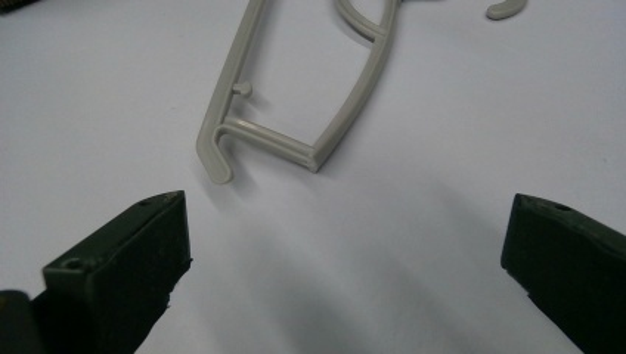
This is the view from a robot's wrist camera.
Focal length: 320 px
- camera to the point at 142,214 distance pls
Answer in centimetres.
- It's about 7.1 centimetres away.
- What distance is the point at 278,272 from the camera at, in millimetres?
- That's 135 millimetres.
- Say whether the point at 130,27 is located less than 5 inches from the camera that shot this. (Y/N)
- N
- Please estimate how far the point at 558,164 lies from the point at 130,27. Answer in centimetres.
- It's about 29.1 centimetres.
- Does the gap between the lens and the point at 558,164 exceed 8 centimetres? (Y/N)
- Y
